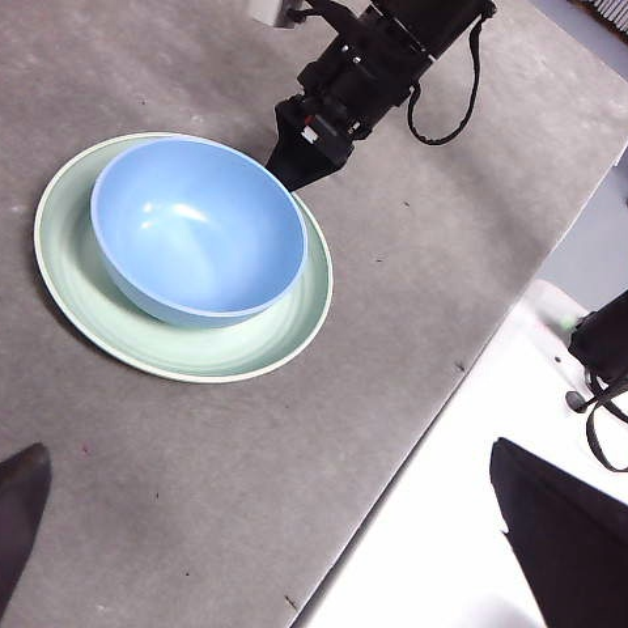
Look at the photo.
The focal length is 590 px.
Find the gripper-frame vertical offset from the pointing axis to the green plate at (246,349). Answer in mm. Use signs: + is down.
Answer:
88
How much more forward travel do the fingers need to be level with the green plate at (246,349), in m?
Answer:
0.254
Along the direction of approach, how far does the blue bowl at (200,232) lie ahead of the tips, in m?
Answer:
0.318
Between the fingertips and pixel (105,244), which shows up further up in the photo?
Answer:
Pixel (105,244).
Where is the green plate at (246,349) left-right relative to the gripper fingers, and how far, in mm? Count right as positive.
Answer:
-18
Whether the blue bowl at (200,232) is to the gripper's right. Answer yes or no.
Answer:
No.
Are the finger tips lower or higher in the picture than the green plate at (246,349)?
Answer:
Lower.
